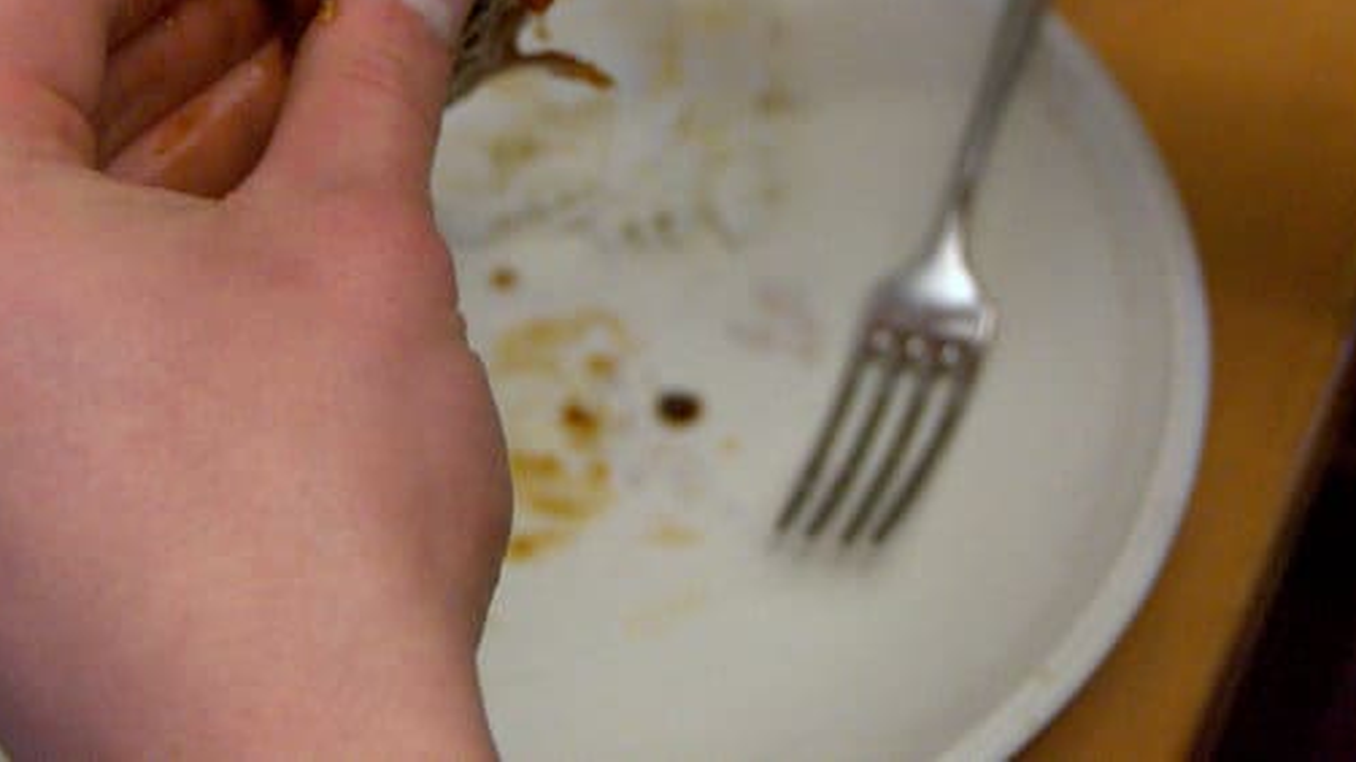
How far does the fork tine at pixel (825, 439) lie from the point of view of this shot? Answer in a sentence.

Measured from the camera, the fork tine at pixel (825, 439) is 19.4 inches away.

For the log: distance between the metal fork at pixel (938, 276) and the fork tine at pixel (825, 439)? Answer in a sentence.

The metal fork at pixel (938, 276) and the fork tine at pixel (825, 439) sit about 1.5 inches from each other.

What's the z-distance of the metal fork at pixel (938, 276) from the camera? Answer in a sentence.

The picture puts the metal fork at pixel (938, 276) at a depth of 20.2 inches.

